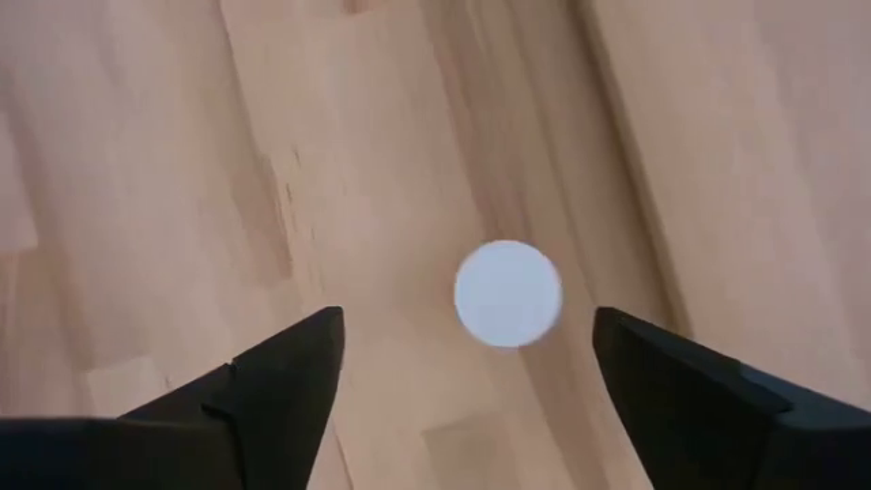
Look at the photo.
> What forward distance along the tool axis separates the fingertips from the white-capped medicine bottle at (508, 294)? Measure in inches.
2.7 inches.
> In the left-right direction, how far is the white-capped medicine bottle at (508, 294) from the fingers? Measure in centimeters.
2.1 centimeters right.
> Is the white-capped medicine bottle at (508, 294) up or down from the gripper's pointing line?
Down.
